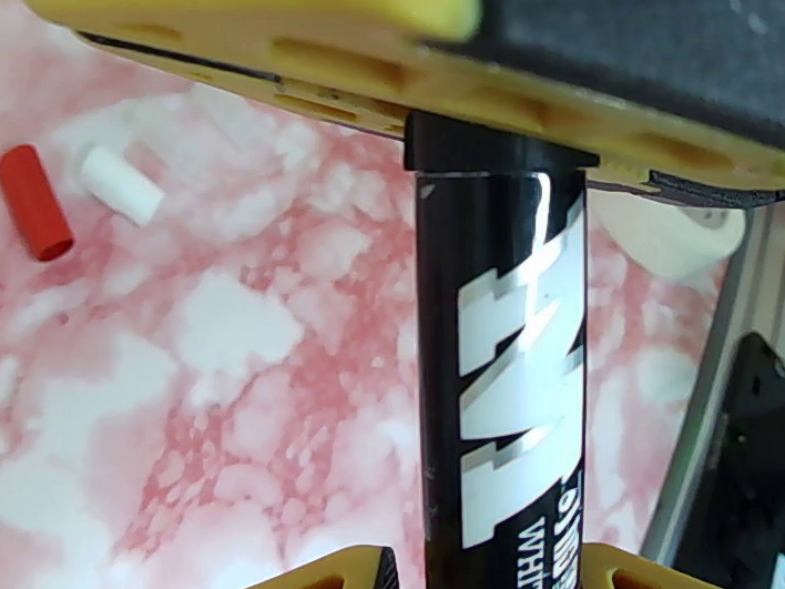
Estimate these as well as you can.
(1) If someone looked at this image through the back of the sheet, on which side of the black cap at (495, 152) would they see the red cap at (33, 189), right or left?
Solution: right
(2) Would it be a mistake to describe the white cap at (120, 183) as being to the left of the black cap at (495, 152) in this photo?
Solution: no
(3) If I add a logo on one half, which half keeps it off the white cap at (120, 183), right or left?
Solution: right
(4) Suppose someone stood far beyond both objects, looking straight back toward the camera. Which would be farther from them, the black cap at (495, 152) or the white cap at (120, 183)?
Solution: the black cap
(5) Pulling the red cap at (33, 189) to centre it in the picture: is the trailing edge its right or left side?
Solution: left
(6) Would `dist(the white cap at (120, 183)) > dist(the black cap at (495, 152))` evaluate to true, with dist measured from the camera?
Solution: yes
